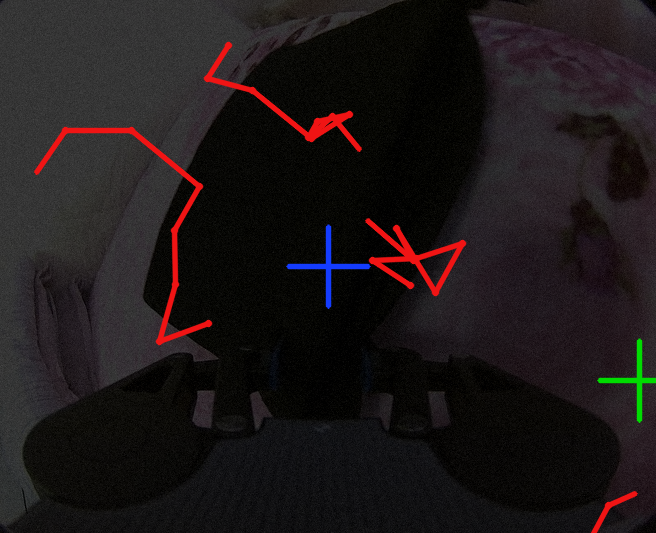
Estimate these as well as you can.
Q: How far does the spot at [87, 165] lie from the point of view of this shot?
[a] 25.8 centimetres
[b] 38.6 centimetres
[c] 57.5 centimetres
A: c
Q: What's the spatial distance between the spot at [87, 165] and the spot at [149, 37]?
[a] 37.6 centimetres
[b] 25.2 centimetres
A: a
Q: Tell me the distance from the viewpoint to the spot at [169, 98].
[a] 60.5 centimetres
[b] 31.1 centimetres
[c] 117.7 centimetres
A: a
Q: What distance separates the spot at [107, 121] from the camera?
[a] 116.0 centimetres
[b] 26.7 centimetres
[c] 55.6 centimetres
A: c
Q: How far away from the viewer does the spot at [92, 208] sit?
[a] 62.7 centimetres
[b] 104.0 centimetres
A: a
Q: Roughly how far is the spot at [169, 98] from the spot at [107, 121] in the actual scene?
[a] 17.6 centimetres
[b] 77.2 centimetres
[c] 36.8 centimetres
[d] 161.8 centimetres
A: a
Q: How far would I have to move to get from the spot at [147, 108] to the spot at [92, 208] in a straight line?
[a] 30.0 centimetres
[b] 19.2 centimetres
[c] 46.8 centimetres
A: a
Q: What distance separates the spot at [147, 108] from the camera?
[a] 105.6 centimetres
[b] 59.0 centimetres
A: b
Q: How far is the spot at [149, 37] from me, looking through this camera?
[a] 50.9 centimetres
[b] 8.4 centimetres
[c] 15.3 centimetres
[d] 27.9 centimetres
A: a
